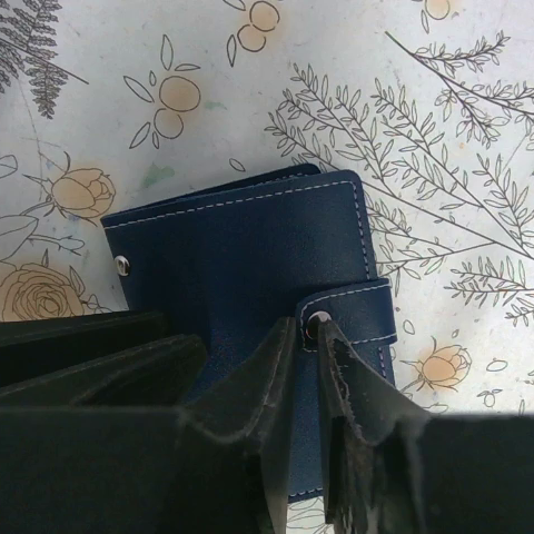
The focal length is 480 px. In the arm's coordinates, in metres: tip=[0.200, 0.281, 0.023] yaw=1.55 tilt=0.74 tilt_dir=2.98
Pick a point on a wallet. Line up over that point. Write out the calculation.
Wallet: at (246, 253)
Spot straight below the gripper: (305, 329)
Error right in the image ≈ -0.018 m
Error up in the image ≈ 0.025 m
Image right, in the arm's axes = (cos(yaw), sin(yaw)) = (cos(1.55), sin(1.55)) = (0.021, 1.000)
Image up, in the arm's axes = (-sin(yaw), cos(yaw)) = (-1.000, 0.021)
Move = error right × image right + error up × image up = -0.018 × (0.021, 1.000) + 0.025 × (-1.000, 0.021) = (-0.025, -0.017) m
New position = tip + move = (0.200, 0.281) + (-0.025, -0.017) = (0.175, 0.264) m
Distance to move = √((-0.025)² + (-0.017)²) = 0.030 m
Lined up to begin with (within 0.02 m)? 0.030 ≥ 0.02, so no
